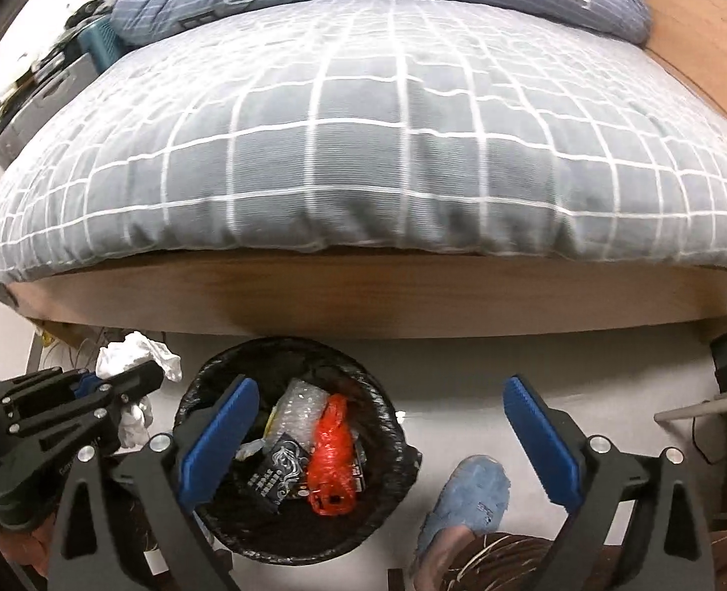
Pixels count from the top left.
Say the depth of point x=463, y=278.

Depth: 23.4 centimetres.

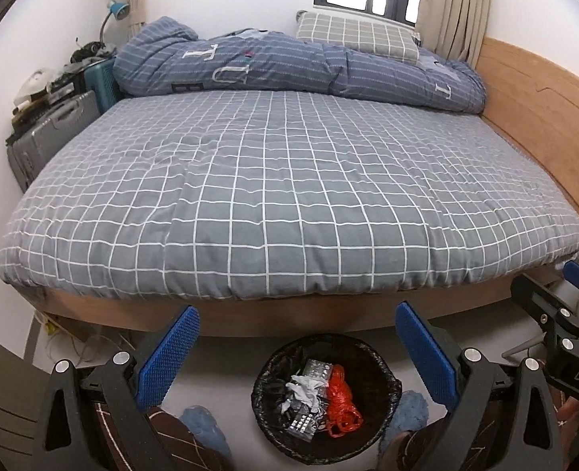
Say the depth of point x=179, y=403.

Depth: 54.8 centimetres.

